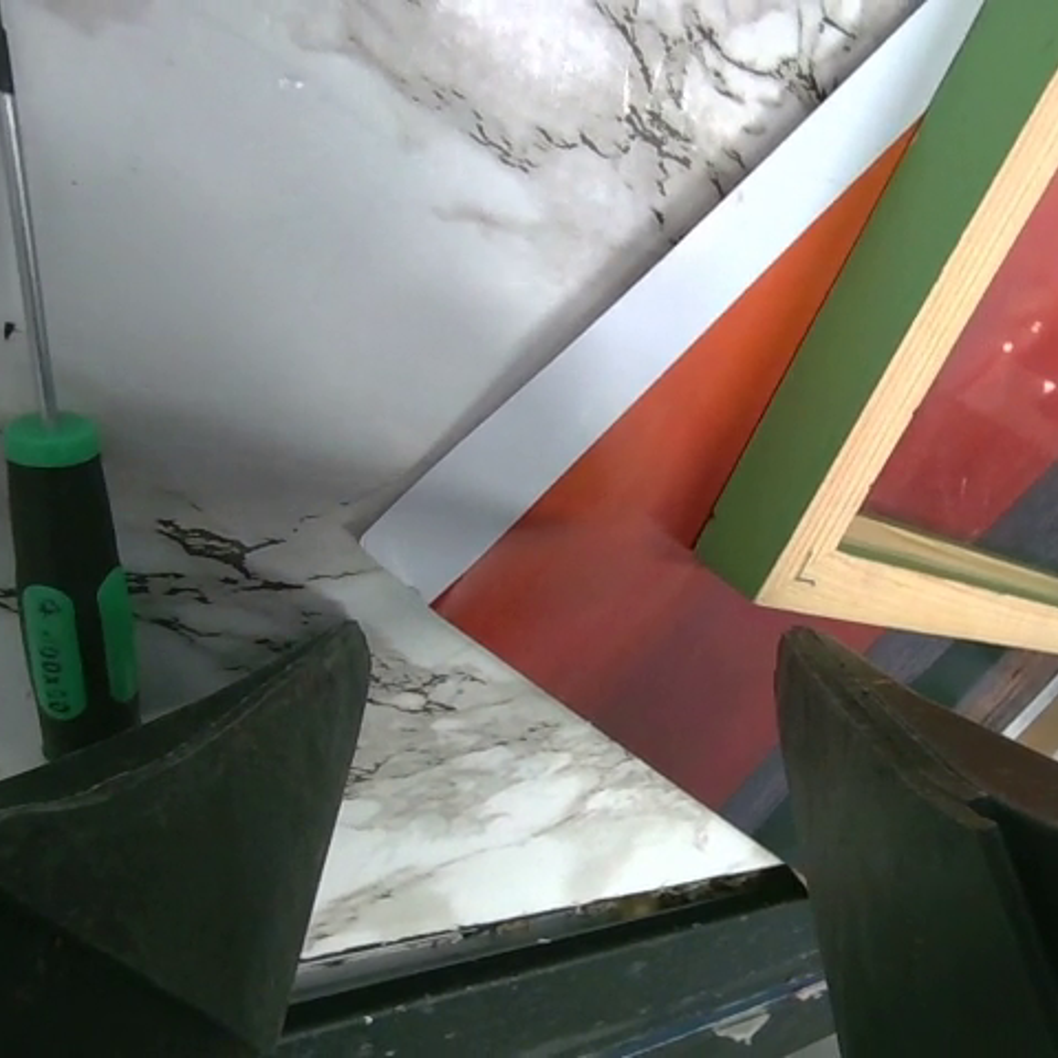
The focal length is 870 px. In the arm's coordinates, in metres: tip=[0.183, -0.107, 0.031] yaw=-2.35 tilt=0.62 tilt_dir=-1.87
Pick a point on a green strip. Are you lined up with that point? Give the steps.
Green strip: pixel (1012, 54)
Spot straight below the gripper: (519, 589)
Gap right in the image: about 0.092 m
Gap up in the image: about 0.085 m
Image right, in the arm's axes = (cos(yaw), sin(yaw)) = (cos(-2.35), sin(-2.35)) = (-0.703, -0.711)
Image up, in the arm's axes = (-sin(yaw), cos(yaw)) = (0.711, -0.703)
Move = gap right * image right + gap up * image up = 0.092 * (-0.703, -0.711) + 0.085 * (0.711, -0.703) = (-0.004, -0.125) m
New position = tip + move = (0.183, -0.107) + (-0.004, -0.125) = (0.179, -0.232) m
Length of the move = sqrt((-0.004)^2 + (-0.125)^2) = 0.125 m
Lined up (within 0.02 m)? 0.125 >= 0.02, so no
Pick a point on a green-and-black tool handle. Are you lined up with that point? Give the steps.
Green-and-black tool handle: pixel (71, 589)
Spot straight below the gripper: (519, 589)
Gap right in the image: about -0.066 m
Gap up in the image: about 0.033 m
Image right, in the arm's axes = (cos(yaw), sin(yaw)) = (cos(-2.35), sin(-2.35)) = (-0.703, -0.711)
Image up, in the arm's axes = (-sin(yaw), cos(yaw)) = (0.711, -0.703)
Move = gap right * image right + gap up * image up = -0.066 * (-0.703, -0.711) + 0.033 * (0.711, -0.703) = (0.070, 0.024) m
New position = tip + move = (0.183, -0.107) + (0.070, 0.024) = (0.253, -0.083) m
Length of the move = sqrt(0.070^2 + 0.024^2) = 0.074 m
Lined up (within 0.02 m)? 0.074 >= 0.02, so no
